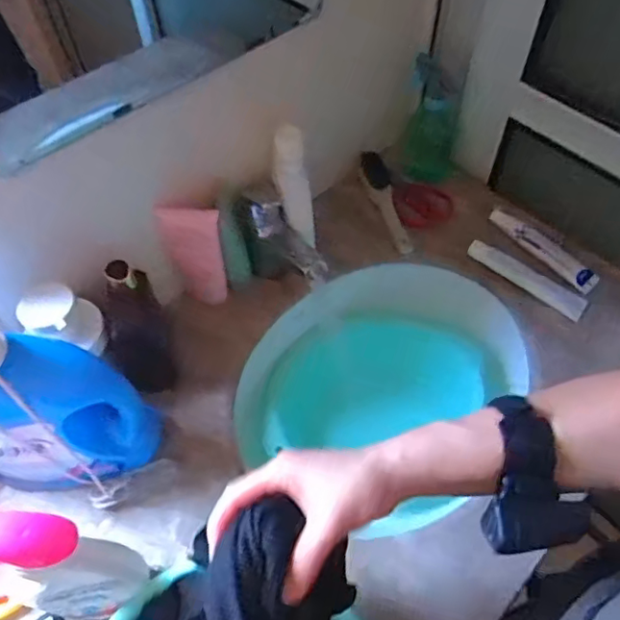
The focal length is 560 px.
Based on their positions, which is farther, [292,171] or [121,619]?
[292,171]

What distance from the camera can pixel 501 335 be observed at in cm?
76.5

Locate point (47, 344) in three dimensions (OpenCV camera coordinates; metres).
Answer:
(-0.242, 0.032, 0.533)

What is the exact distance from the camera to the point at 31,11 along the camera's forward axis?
1.983 m

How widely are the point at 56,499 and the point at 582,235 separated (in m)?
0.792

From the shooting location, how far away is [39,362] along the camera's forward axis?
524 mm

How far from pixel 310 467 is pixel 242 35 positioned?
3.751 ft

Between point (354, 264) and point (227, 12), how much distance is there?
745mm

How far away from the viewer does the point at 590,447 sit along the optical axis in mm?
393

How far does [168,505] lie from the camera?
2.109 ft

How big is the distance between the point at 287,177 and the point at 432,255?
0.271 meters

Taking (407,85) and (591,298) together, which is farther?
(407,85)

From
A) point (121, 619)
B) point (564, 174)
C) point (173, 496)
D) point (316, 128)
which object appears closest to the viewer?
point (121, 619)

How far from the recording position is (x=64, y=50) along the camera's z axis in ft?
7.006

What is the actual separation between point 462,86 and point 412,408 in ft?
1.646

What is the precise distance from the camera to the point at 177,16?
137.5 cm

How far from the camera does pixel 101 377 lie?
21.88 inches

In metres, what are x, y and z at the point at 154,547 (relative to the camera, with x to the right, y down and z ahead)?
(-0.164, 0.252, 0.614)

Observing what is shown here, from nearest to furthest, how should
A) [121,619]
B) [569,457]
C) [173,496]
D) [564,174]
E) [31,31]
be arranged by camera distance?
[569,457] → [121,619] → [173,496] → [564,174] → [31,31]

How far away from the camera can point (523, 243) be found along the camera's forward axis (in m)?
0.824

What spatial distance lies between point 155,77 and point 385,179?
521 mm

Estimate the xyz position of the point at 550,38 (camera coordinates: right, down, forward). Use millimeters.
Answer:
(318, -358, 717)

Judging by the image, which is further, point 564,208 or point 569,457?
point 564,208
